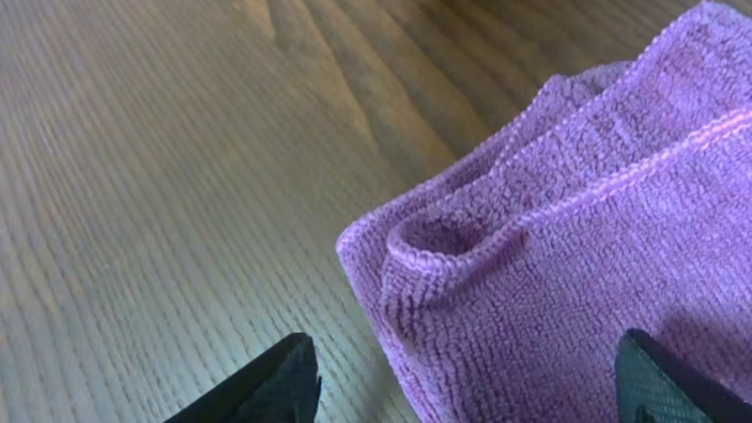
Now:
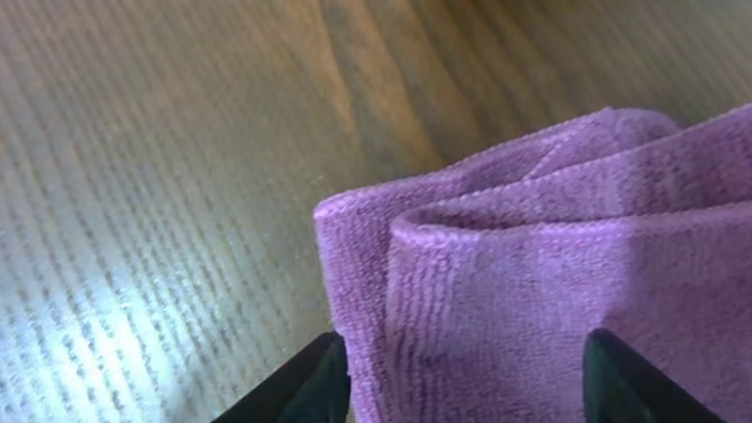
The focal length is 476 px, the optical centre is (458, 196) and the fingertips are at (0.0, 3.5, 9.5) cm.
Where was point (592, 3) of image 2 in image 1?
out of view
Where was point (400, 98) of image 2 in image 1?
[406, 105]
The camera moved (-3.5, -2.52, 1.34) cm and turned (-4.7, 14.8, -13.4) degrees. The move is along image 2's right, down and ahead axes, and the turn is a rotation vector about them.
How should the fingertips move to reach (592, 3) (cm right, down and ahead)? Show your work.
In image 1: out of view, so can't triangulate
Estimated depth ~ 17.1 cm
Right of the camera = (x - centre x) * depth / focal length = (592 - 458) * 17.1 / 476 = 4.8 cm
Down from the camera = (y - centre y) * depth / focal length = (3 - 196) * 17.1 / 476 = -6.9 cm
Offset = (right, down, depth) - fingertips = (4.8, -6.9, 17.1) - (0.0, 3.5, 9.5) = (4.8, -10.4, 7.6) cm
Is that point where the fingertips would close? no
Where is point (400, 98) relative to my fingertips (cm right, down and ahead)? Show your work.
In image 1: (406, 105)
Lens distortion: small
Corrected for the turn = (406, 105) rotated by (4.7, -14.8, 13.4) degrees = (304, 32)
Parallax in x = 304 - 400 = -96 px
Pixels from centre = 304 - 458 = -154 px
Depth = (focal length * move right - pixels from centre * move ahead) / parallax = (476 * (-3.5) - (-154) * 1.34) / (-96) = (-1666 - (-206.36)) / (-96) = -1459.64 / (-96) = 15.2 cm
Right of the camera = (x - centre x) * depth / focal length = (400 - 458) * 15.2 / 476 = -1.9 cm
Down from the camera = (y - centre y) * depth / focal length = (98 - 196) * 15.2 / 476 = -3.1 cm
Offset = (right, down, depth) - fingertips = (-1.9, -3.1, 15.2) - (0.0, 3.5, 9.5) = (-1.9, -6.6, 5.7) cm
Is that point where the fingertips would close? no
